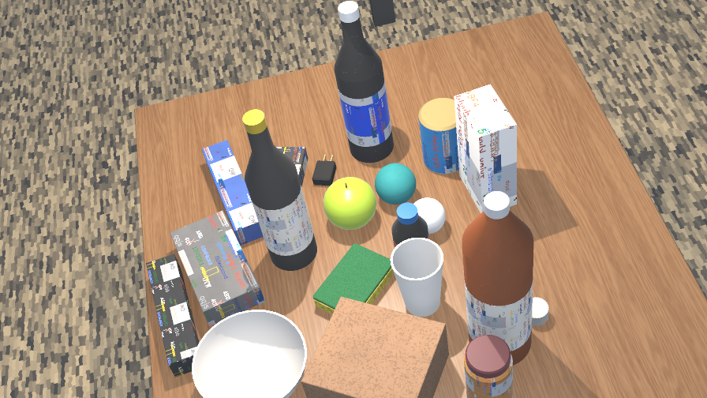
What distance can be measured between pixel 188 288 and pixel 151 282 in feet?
0.20

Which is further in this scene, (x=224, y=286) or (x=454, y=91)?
(x=454, y=91)

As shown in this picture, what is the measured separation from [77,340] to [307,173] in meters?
0.92

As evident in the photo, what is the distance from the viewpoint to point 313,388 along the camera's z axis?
1.24 m

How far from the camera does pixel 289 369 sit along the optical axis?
133.8 cm

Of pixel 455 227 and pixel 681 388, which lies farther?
pixel 455 227

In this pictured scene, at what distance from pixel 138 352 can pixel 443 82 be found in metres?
0.99

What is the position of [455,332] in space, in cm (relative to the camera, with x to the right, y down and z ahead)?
(14.8, 19.2, 135.3)

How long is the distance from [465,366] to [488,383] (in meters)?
0.04

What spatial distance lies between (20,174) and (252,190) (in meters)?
1.49

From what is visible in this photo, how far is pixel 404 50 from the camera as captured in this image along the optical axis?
1.76 meters

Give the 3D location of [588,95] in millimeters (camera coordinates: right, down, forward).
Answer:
(406, -180, 1622)

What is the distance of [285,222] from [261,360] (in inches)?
8.00

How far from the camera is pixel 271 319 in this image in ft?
4.43

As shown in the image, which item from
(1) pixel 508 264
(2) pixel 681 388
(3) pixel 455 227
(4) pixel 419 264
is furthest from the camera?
(3) pixel 455 227

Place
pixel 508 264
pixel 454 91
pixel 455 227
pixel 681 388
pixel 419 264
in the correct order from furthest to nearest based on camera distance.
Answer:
1. pixel 454 91
2. pixel 455 227
3. pixel 419 264
4. pixel 681 388
5. pixel 508 264

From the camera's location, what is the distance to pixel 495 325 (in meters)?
1.23

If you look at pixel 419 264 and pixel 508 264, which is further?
pixel 419 264

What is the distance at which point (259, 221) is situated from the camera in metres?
1.39

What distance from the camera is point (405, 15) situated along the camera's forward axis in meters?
2.82

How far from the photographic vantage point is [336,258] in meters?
1.47

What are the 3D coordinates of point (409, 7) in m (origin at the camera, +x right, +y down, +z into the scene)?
(0.169, -0.580, 2.838)

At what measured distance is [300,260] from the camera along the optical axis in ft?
4.75
